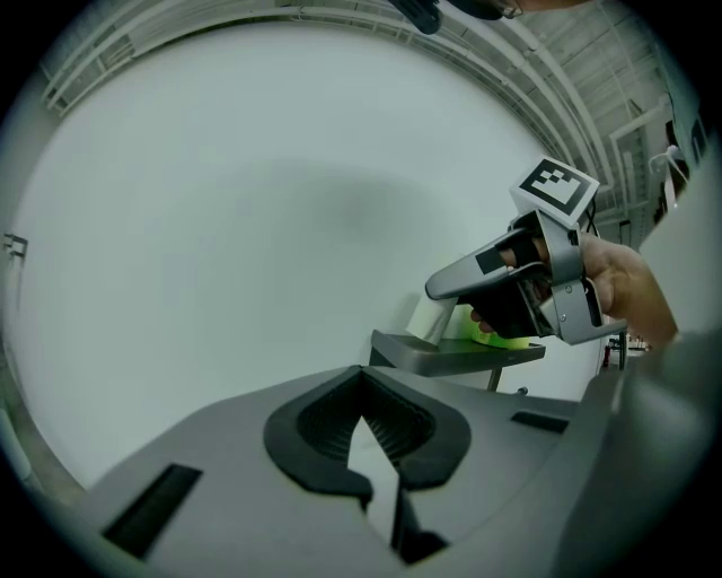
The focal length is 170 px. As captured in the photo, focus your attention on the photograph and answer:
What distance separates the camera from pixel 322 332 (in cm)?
19.7

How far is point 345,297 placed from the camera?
0.207 m

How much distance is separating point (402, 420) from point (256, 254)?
0.212 metres

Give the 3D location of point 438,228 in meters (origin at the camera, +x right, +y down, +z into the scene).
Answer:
(0.128, -0.091, 0.254)

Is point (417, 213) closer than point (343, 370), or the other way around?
point (343, 370)

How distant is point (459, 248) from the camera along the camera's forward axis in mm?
262

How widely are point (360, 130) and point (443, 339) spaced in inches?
14.74

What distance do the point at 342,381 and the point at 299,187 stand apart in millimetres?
230

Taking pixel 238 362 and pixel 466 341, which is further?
pixel 466 341

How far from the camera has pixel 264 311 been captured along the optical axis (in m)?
0.183

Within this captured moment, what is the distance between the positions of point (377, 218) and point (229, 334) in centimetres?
24.2

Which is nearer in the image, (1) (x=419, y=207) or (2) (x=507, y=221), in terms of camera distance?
(1) (x=419, y=207)

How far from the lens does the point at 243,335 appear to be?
0.569 ft

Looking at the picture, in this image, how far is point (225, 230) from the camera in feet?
0.580

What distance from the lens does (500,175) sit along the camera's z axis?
341mm

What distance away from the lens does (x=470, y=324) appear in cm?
24.7

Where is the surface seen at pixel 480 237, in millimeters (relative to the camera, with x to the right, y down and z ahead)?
(232, -91, 281)
